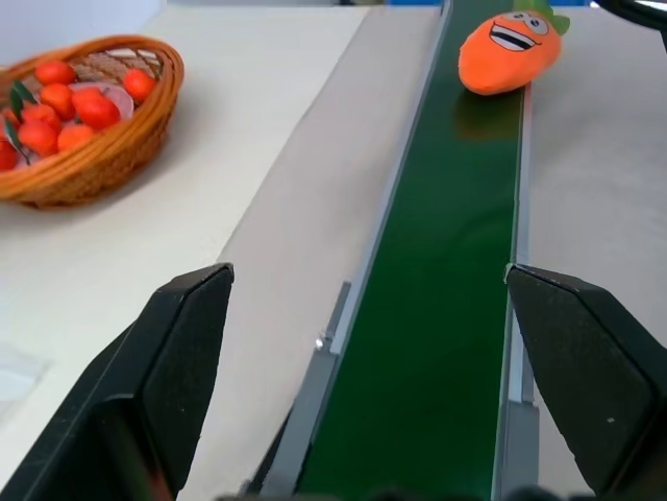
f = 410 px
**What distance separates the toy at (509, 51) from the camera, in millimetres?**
Around 300 mm.

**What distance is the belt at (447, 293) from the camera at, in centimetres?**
Estimated at 20.9 cm.

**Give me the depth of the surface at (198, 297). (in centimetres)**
7.8 cm.

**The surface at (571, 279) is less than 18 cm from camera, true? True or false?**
True.

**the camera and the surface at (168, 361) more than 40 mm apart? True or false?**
True.

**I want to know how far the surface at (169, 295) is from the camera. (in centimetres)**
Roughly 7.5 cm from the viewpoint.

